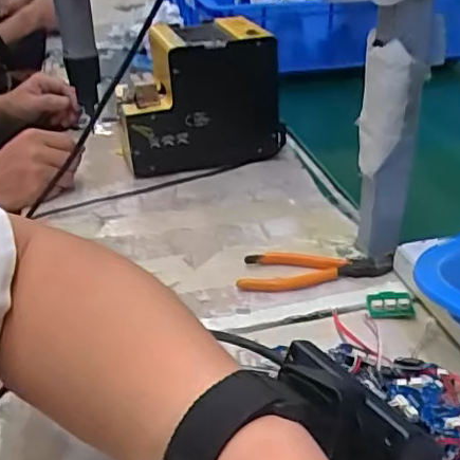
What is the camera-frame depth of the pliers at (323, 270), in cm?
53.0
